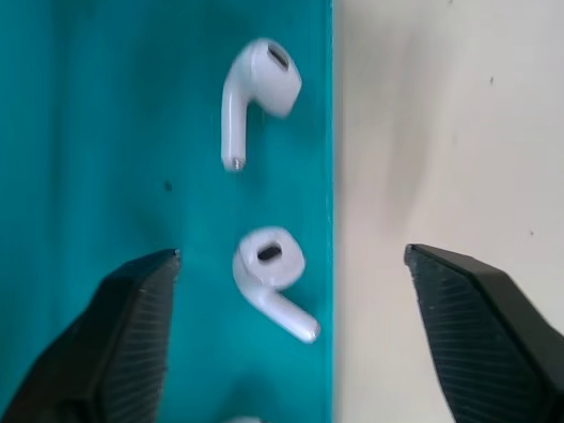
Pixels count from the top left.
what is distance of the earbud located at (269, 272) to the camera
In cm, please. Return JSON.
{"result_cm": 10.8}
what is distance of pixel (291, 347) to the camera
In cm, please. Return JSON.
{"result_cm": 12.2}
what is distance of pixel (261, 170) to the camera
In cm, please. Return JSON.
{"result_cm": 12.4}
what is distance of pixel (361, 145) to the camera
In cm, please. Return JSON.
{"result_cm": 13.9}
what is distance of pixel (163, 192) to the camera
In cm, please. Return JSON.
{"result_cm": 11.6}
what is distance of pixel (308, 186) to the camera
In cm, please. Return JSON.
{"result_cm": 12.9}
